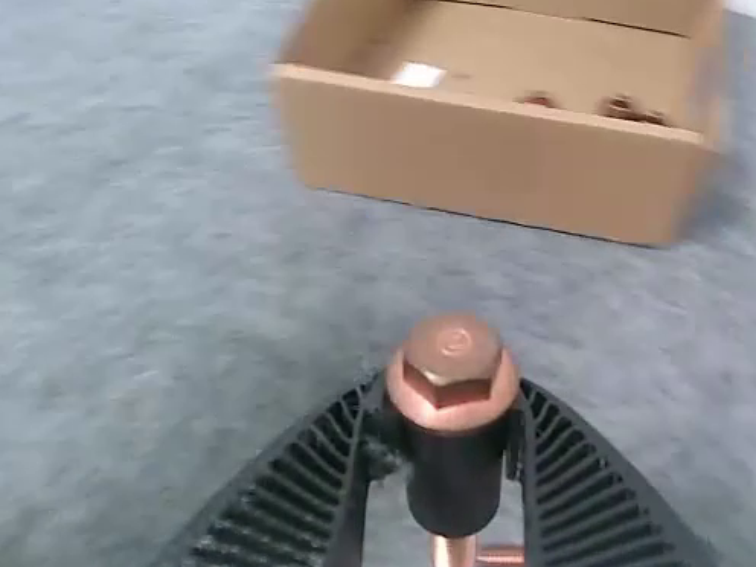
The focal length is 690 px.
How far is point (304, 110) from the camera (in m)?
0.306
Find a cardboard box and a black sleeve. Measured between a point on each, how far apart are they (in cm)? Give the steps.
Cardboard box: at (491, 166), depth ~ 30.3 cm
Black sleeve: at (453, 486), depth ~ 12.4 cm
Gap across the image ~ 8.2 cm
Depth gap = 30.3 - 12.4 = 17.9 cm
Straight-line distance = sqrt(gap across the image**2 + depth gap**2) = sqrt(8.2**2 + 17.9**2) = 19.7 cm
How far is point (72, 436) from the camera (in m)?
0.257
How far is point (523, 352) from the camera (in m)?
0.285
